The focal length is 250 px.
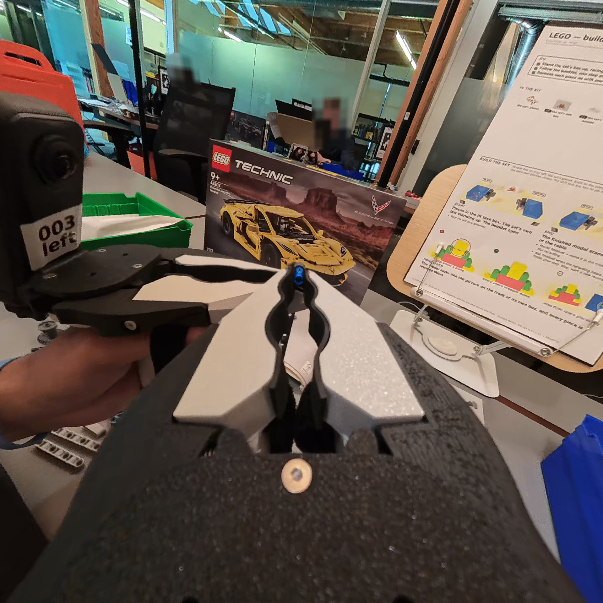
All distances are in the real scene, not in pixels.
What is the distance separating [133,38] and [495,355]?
123.92 inches

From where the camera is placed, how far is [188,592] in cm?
3.7

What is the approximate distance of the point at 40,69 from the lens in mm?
892

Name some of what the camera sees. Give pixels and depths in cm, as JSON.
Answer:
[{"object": "tabletop", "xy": [130, 182], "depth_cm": 95.6}, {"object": "green tray", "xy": [137, 222], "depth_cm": 45.5}, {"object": "small blue pin", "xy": [298, 274], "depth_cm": 13.9}]

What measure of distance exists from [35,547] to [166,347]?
20.6 cm

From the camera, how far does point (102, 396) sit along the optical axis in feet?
0.57

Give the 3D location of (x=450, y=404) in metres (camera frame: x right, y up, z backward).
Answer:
(0.039, -0.027, -0.067)

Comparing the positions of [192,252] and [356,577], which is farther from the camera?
[192,252]

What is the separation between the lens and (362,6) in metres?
3.07

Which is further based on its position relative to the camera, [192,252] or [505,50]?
[505,50]

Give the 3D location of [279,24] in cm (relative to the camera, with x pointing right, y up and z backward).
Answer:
(-31.5, 400.1, -365.2)

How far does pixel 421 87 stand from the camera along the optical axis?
1209mm

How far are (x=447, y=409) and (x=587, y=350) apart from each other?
47.9cm

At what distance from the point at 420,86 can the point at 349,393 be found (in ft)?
5.41

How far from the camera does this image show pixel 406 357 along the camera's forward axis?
81 mm

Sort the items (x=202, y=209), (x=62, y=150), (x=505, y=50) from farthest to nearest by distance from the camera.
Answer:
(x=505, y=50) > (x=202, y=209) > (x=62, y=150)

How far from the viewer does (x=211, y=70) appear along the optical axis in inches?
166.78

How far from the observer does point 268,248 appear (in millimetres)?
541
